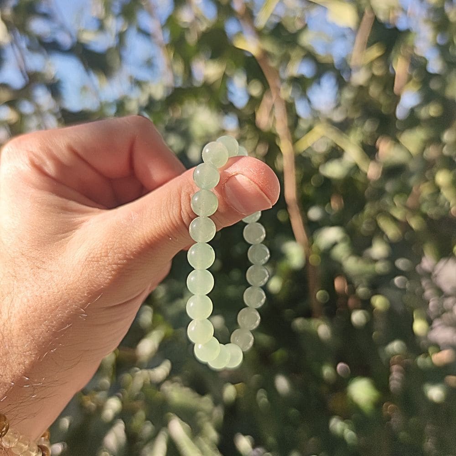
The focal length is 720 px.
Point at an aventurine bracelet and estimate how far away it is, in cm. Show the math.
Pixel: (206, 260)
Opposite edges: (217, 139), (225, 367)
Size in pixels = √((225 − 217)² + (367 − 139)²) = 228 px
Physical size ≈ 7.0 cm
Depth = focal length × physical size ÷ size in pixels = 720 × 7.0 ÷ 228 = 22.1 cm
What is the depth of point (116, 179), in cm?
29.0
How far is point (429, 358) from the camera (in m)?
0.30
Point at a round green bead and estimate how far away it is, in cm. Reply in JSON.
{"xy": [200, 282], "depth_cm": 21.7}
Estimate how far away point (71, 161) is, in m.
0.26
